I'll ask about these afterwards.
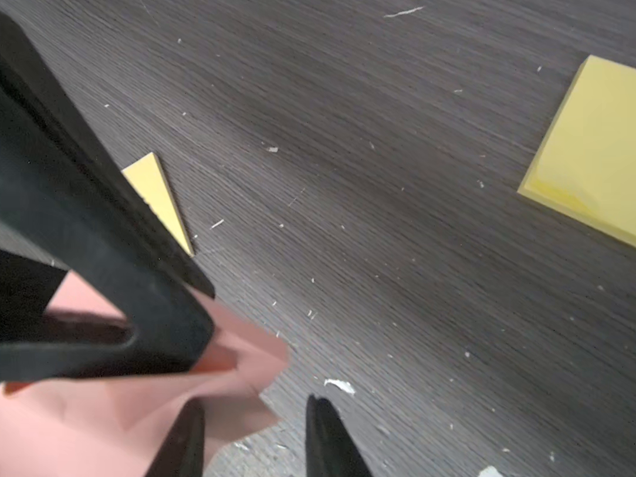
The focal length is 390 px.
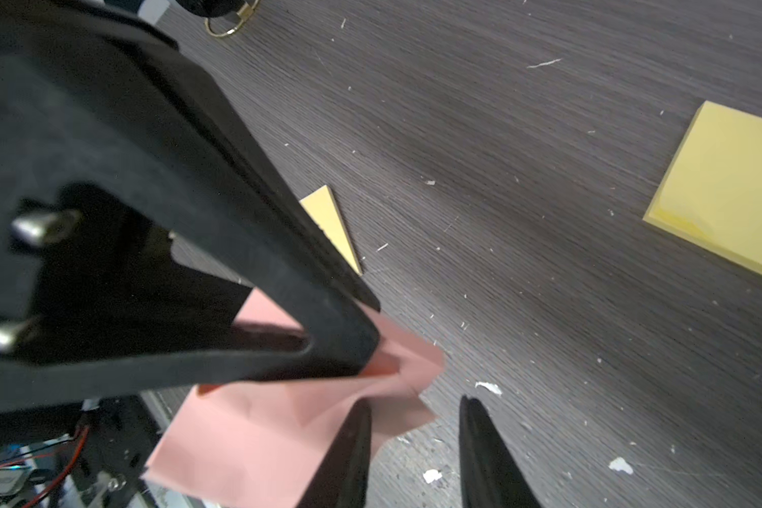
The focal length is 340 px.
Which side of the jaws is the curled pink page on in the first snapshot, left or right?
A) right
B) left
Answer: B) left
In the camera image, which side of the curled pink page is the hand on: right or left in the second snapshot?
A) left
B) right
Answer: B) right
